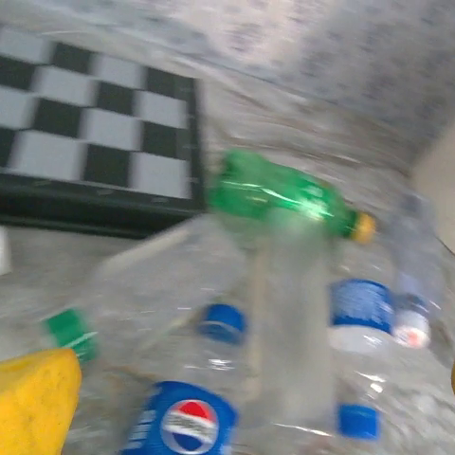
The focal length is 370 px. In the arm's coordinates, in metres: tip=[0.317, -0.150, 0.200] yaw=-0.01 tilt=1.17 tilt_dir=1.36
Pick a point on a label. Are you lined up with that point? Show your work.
Label: at (185, 419)
Where the gripper would land if lowered straight down: (153, 443)
Offset right in the picture ~ 0.014 m
Offset up in the picture ~ 0.012 m
Picture right, in the arm's axes = (cos(yaw), sin(yaw)) = (cos(-0.01), sin(-0.01)) = (1.000, -0.010)
Picture up, in the arm's axes = (-sin(yaw), cos(yaw)) = (0.010, 1.000)
Move = offset right * picture right + offset up * picture up = 0.014 * (1.000, -0.010) + 0.012 * (0.010, 1.000) = (0.014, 0.012) m
Target = tip + move = (0.317, -0.150) + (0.014, 0.012) = (0.331, -0.138) m
Distance to move = sqrt(0.014**2 + 0.012**2) = 0.018 m
Lined up (within 0.02 m)? 0.018 < 0.02, so yes
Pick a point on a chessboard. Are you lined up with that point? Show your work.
Chessboard: at (74, 137)
Where the gripper would land if lowered straight down: (153, 443)
Offset right in the picture ~ -0.096 m
Offset up in the picture ~ 0.200 m
Picture right, in the arm's axes = (cos(yaw), sin(yaw)) = (cos(-0.01), sin(-0.01)) = (1.000, -0.010)
Picture up, in the arm's axes = (-sin(yaw), cos(yaw)) = (0.010, 1.000)
Move = offset right * picture right + offset up * picture up = -0.096 * (1.000, -0.010) + 0.200 * (0.010, 1.000) = (-0.094, 0.201) m
Target = tip + move = (0.317, -0.150) + (-0.094, 0.201) = (0.223, 0.051) m
Distance to move = sqrt((-0.094)**2 + 0.201**2) = 0.222 m
Lined up (within 0.02 m)? 0.222 >= 0.02, so no
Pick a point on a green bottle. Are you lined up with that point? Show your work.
Green bottle: at (250, 185)
Where the gripper would land if lowered straight down: (153, 443)
Offset right in the picture ~ 0.048 m
Offset up in the picture ~ 0.202 m
Picture right, in the arm's axes = (cos(yaw), sin(yaw)) = (cos(-0.01), sin(-0.01)) = (1.000, -0.010)
Picture up, in the arm's axes = (-sin(yaw), cos(yaw)) = (0.010, 1.000)
Move = offset right * picture right + offset up * picture up = 0.048 * (1.000, -0.010) + 0.202 * (0.010, 1.000) = (0.050, 0.202) m
Target = tip + move = (0.317, -0.150) + (0.050, 0.202) = (0.367, 0.052) m
Distance to move = sqrt(0.050**2 + 0.202**2) = 0.208 m
Lined up (within 0.02 m)? 0.208 >= 0.02, so no
